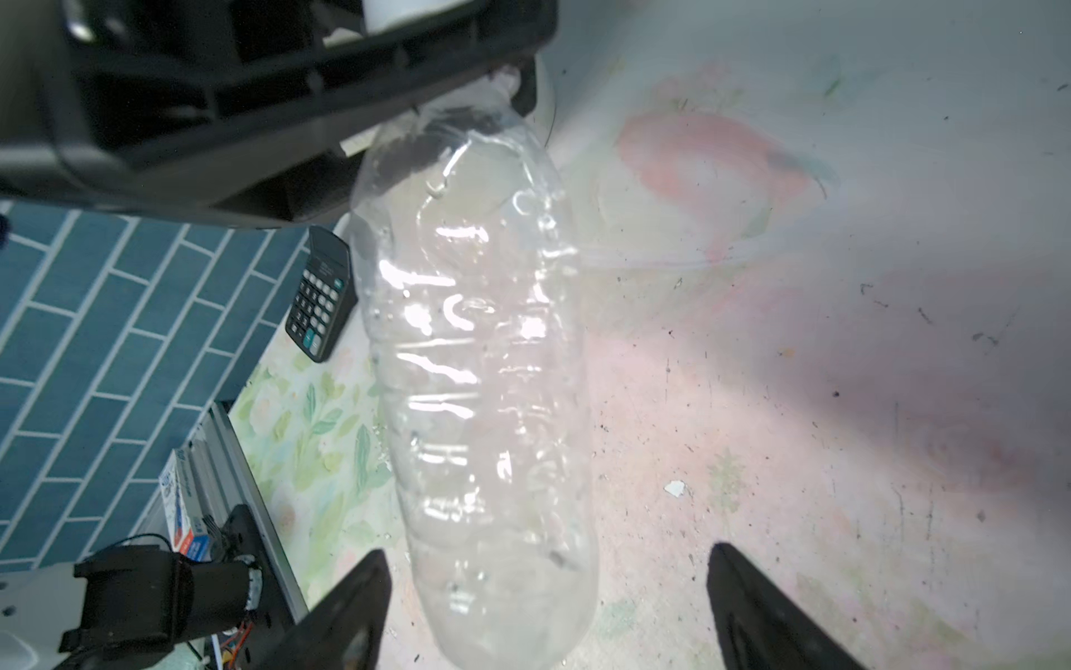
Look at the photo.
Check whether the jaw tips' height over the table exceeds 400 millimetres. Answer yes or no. no
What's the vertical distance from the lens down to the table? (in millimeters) approximately 270 millimetres
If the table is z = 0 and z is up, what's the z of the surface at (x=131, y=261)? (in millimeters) approximately 154 millimetres
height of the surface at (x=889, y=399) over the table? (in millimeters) approximately 0 millimetres
